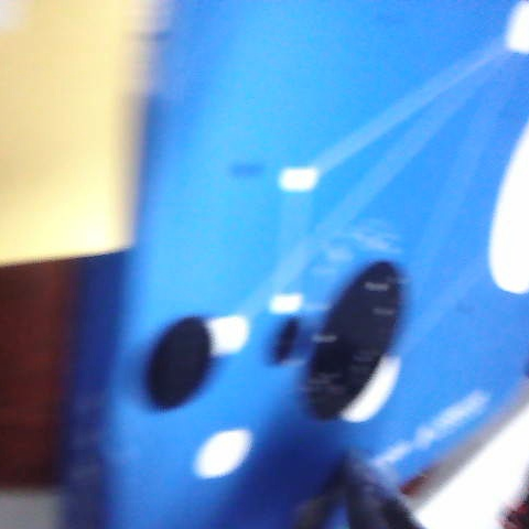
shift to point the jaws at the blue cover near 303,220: 2.3 centimeters right, then 5.2 centimeters up
